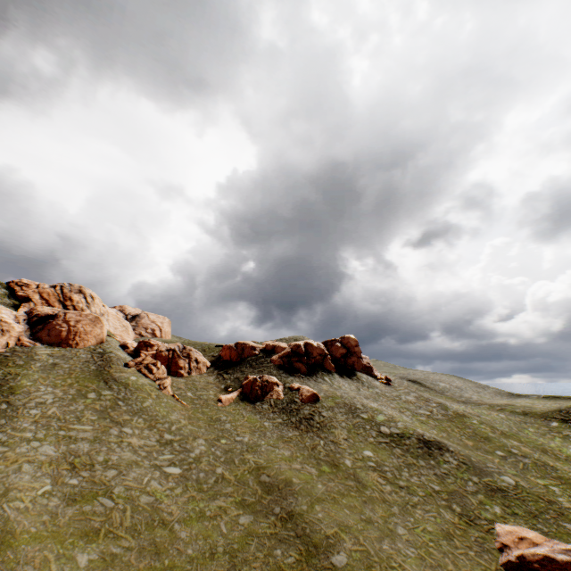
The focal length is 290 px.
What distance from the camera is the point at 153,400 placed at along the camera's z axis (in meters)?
34.9

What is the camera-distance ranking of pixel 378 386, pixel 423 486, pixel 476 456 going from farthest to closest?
pixel 378 386 → pixel 476 456 → pixel 423 486

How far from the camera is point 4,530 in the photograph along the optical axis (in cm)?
1591

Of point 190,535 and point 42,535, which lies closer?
point 42,535

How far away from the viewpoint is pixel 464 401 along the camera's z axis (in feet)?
206

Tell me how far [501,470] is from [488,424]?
14349 mm

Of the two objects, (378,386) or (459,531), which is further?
(378,386)

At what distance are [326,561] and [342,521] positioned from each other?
3.70 m

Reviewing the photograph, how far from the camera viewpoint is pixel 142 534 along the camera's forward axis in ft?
61.3

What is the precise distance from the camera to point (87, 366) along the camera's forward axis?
3712 cm

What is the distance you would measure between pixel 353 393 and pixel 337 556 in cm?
2911

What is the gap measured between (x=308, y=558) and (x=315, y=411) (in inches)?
774

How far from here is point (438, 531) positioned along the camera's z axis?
76.6 feet

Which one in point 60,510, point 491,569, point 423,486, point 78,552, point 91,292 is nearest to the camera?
point 78,552

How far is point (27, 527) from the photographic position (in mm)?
16594

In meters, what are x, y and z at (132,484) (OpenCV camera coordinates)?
(-12.06, 15.64, 22.50)

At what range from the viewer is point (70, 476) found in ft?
69.4

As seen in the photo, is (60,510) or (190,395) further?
(190,395)

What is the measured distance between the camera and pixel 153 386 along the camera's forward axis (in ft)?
125

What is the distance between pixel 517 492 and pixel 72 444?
42.4 metres

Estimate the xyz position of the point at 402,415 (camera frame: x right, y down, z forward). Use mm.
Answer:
(17824, 19722, 43375)

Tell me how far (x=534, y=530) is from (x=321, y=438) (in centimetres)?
1975

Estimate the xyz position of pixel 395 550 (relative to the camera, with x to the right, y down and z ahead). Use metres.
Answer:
(7.82, 18.84, 20.27)
